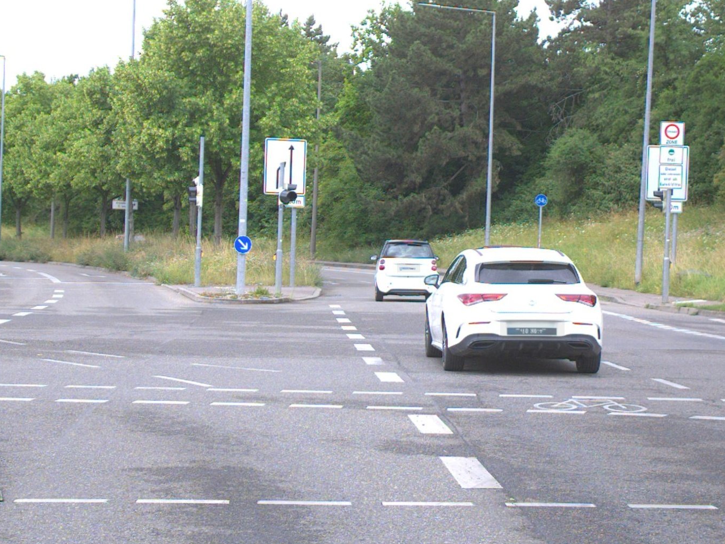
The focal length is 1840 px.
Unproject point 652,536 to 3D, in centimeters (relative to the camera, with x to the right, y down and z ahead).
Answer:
(146, 133, 933)

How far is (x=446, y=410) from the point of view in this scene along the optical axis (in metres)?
16.4

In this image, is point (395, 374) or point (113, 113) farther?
point (113, 113)

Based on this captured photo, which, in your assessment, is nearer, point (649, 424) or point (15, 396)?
point (649, 424)

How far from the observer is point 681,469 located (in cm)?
1222

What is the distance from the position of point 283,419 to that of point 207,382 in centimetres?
384

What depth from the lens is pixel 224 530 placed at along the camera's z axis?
9.46 meters

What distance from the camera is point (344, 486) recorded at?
11.1 metres

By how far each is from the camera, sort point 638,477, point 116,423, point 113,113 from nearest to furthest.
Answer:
1. point 638,477
2. point 116,423
3. point 113,113

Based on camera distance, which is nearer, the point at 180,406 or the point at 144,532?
the point at 144,532

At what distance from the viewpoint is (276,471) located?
38.3 ft

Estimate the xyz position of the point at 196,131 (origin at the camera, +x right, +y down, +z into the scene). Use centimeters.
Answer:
(-552, -464, 6084)

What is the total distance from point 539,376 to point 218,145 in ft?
106

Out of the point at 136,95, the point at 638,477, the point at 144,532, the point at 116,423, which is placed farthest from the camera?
the point at 136,95

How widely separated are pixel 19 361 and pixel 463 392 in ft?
20.8

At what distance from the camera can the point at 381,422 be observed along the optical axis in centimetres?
1497

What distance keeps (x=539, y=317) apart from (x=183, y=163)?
1702 inches

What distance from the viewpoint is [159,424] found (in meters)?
14.4

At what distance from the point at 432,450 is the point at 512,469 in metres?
1.29

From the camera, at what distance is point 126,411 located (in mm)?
15447

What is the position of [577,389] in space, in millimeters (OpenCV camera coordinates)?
(2207, 1196, 18946)

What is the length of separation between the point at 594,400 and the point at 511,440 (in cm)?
391

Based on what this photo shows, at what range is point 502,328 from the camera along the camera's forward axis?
791 inches
